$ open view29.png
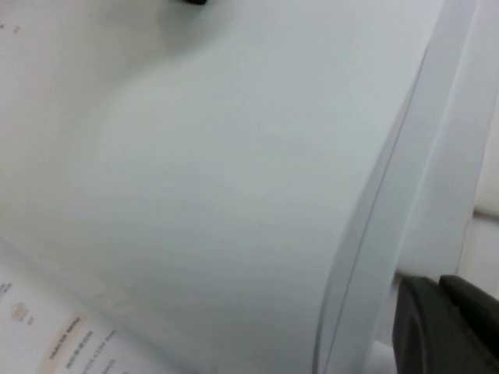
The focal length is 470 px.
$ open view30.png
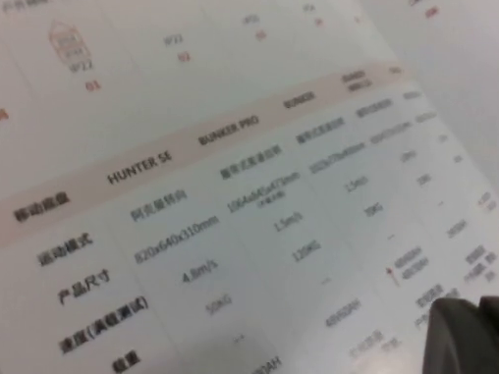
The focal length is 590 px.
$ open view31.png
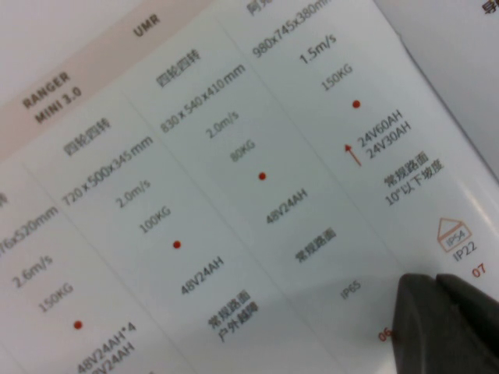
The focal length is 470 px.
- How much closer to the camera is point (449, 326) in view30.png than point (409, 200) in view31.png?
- 0.8 inches.
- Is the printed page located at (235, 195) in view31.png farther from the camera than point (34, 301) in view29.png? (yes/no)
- No.
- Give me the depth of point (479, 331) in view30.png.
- 3.8 inches.
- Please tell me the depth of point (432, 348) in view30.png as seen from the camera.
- 4.3 inches.
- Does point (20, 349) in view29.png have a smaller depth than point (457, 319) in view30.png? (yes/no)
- No.
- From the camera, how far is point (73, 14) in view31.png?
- 4.3 inches.
